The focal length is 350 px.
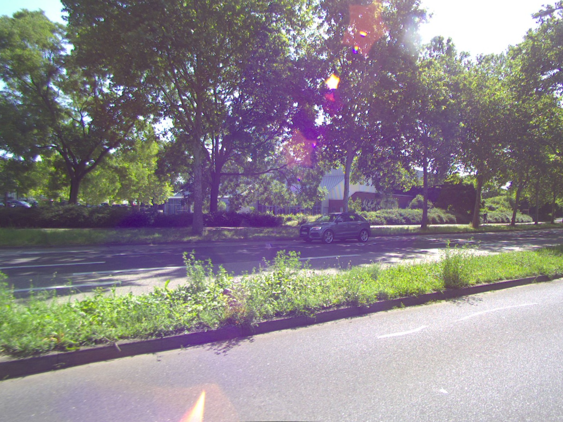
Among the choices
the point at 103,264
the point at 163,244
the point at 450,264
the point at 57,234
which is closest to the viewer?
the point at 450,264

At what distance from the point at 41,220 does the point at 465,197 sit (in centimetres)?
5232

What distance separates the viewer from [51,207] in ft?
74.8

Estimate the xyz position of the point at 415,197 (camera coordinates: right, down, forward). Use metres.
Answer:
(20.22, -2.04, 52.21)

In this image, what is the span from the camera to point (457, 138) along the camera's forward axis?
90.9ft

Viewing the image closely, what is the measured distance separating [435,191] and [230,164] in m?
33.6

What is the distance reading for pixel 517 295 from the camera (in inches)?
256

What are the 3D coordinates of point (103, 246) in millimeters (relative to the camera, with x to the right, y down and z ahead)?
(-7096, 1353, 13845)

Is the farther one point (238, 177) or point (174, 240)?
point (238, 177)

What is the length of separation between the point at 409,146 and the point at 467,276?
23346mm

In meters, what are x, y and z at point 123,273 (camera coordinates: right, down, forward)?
(-3.58, 1.37, 7.86)

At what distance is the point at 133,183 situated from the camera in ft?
109

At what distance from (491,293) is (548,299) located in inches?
34.3

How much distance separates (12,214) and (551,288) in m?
26.4

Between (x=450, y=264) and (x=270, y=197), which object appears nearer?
(x=450, y=264)

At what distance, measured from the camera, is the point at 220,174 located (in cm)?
3479

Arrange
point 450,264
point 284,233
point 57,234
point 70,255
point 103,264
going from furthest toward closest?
point 284,233 > point 57,234 > point 70,255 > point 103,264 > point 450,264

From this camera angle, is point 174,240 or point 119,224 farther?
point 119,224

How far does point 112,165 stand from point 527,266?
32.9m

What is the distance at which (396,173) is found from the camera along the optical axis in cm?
3582

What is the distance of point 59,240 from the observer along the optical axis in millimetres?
14294

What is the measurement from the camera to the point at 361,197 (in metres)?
45.9

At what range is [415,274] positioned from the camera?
7.20m
